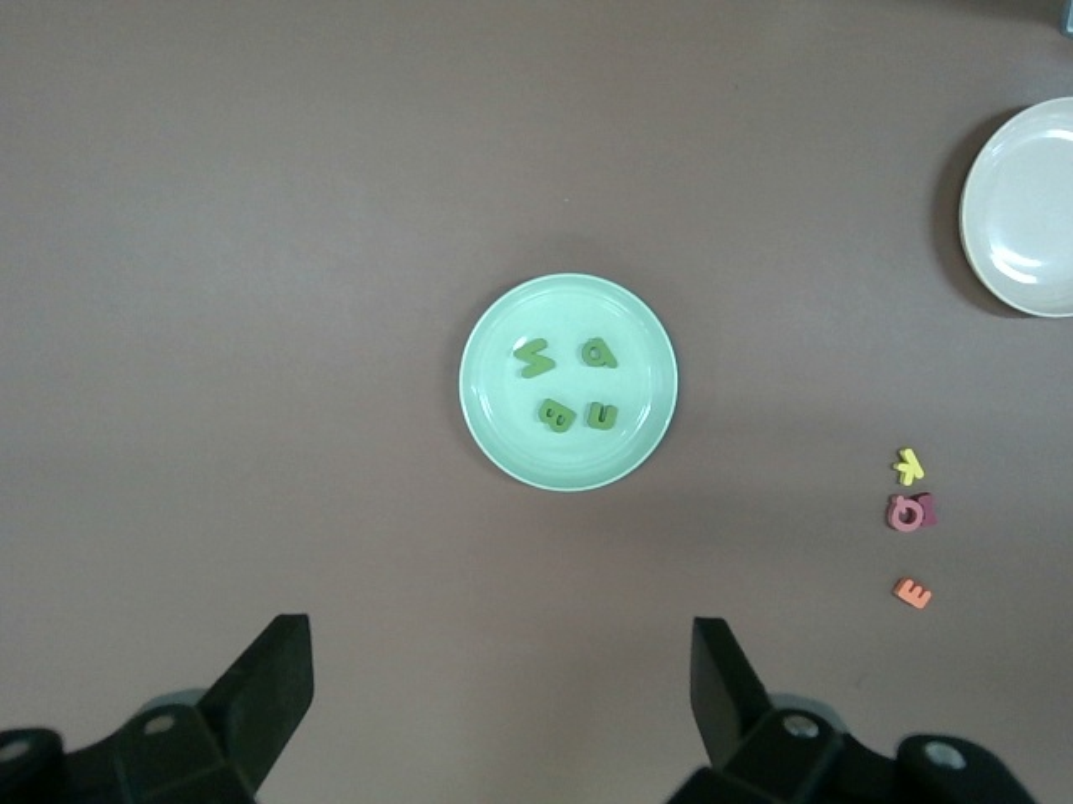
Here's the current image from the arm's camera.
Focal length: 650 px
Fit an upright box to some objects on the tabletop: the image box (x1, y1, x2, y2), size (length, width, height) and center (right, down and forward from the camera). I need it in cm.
- mint green plate: [459, 273, 677, 491]; [19.4, 19.4, 2.1]; [2.9, -1.7, 61.0] cm

